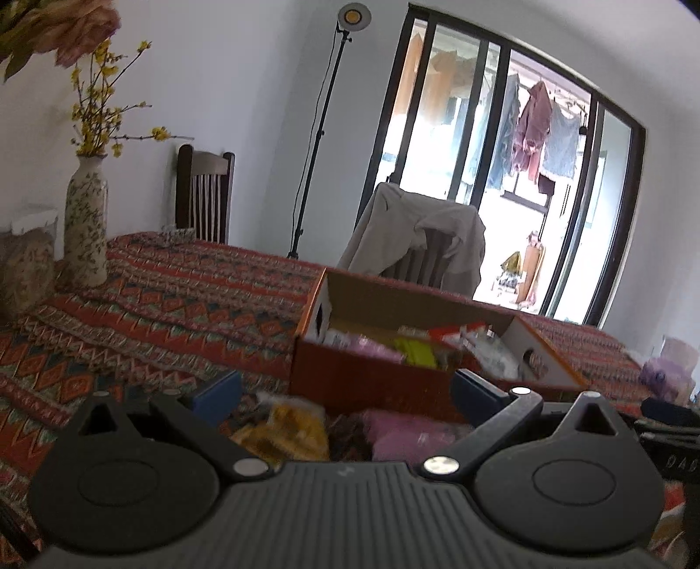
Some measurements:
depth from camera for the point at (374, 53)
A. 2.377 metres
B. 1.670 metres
B.
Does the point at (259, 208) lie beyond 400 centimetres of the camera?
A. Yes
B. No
B.
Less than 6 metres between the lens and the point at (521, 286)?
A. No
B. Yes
B.
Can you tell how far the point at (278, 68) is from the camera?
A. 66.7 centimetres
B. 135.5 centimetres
B.
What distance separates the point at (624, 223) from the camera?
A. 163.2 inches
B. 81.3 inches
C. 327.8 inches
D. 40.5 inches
B.
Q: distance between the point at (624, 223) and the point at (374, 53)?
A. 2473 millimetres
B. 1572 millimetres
A.
